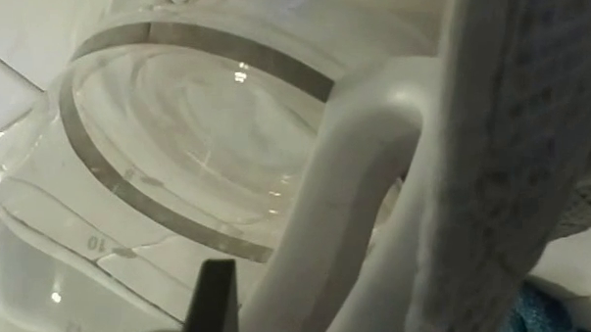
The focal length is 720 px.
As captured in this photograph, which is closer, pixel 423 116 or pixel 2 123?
pixel 423 116

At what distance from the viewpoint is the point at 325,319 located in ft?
0.617

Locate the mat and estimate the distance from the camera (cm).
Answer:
[492,158], 10.7 cm

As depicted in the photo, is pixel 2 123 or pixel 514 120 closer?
pixel 514 120

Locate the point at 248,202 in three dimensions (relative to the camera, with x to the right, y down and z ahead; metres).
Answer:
(-0.022, 0.017, 0.337)

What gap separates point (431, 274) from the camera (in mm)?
113

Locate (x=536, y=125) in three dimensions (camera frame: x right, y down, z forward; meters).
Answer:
(0.038, -0.006, 0.112)

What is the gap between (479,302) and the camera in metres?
0.126

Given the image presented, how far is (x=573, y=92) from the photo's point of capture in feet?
0.385

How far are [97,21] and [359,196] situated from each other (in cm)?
13.9

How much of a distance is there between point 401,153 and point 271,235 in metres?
0.139

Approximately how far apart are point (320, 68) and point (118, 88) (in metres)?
0.105

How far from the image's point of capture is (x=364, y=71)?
0.727 ft

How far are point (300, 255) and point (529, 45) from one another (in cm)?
11.0

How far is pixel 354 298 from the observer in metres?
0.165

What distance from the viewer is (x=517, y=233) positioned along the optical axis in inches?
4.89

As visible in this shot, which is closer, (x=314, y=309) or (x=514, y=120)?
(x=514, y=120)

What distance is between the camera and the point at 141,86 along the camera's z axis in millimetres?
296
